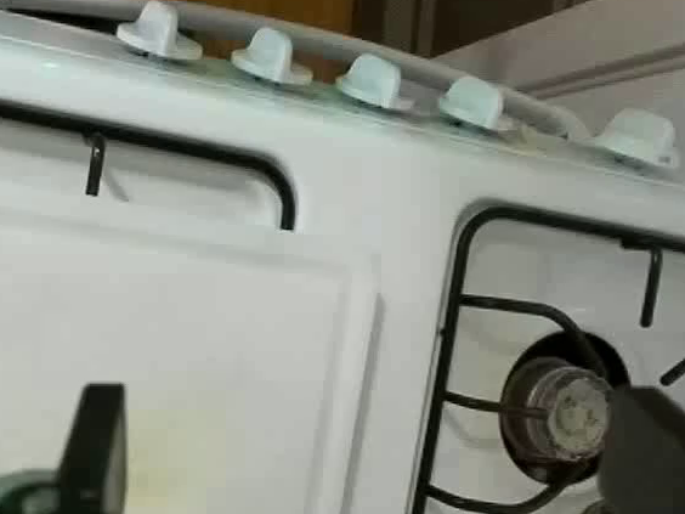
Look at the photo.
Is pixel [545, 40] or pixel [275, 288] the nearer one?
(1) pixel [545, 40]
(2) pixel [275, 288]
2
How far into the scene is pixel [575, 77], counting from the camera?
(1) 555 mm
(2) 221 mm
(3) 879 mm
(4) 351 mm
3
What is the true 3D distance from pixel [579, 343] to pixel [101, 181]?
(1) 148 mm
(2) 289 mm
2
